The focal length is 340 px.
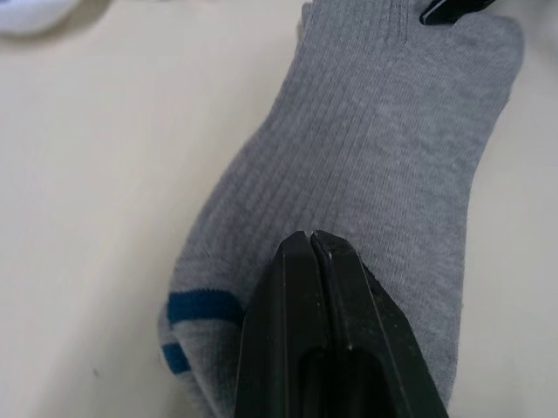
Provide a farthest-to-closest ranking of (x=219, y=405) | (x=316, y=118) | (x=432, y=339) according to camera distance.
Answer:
1. (x=316, y=118)
2. (x=432, y=339)
3. (x=219, y=405)

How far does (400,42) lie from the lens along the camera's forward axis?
133 mm

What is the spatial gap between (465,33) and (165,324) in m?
0.154

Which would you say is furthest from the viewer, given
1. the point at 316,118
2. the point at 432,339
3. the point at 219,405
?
the point at 316,118

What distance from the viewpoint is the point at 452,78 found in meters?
0.129

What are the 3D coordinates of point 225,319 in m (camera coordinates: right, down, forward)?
(-0.012, 0.024, 0.074)

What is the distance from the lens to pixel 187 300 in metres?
0.077

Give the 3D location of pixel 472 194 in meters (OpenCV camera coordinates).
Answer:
(0.066, -0.005, 0.117)

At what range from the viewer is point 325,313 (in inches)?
2.42

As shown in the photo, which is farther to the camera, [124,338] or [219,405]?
[124,338]

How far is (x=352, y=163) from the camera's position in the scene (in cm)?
10.9

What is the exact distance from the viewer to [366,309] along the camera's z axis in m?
0.062

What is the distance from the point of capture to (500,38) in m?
0.137

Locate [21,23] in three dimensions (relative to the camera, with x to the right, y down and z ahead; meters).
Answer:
(-0.116, -0.083, 0.153)

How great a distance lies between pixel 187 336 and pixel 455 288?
7.3cm

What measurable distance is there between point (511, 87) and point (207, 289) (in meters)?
0.134

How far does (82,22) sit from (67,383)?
16.4 cm

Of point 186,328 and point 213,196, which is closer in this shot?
point 186,328

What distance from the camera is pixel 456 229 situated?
0.103 meters

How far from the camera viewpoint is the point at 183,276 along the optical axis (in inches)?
3.25

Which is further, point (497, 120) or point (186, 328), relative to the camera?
point (497, 120)

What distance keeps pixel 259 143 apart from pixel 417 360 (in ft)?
0.246

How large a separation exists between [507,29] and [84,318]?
0.189m
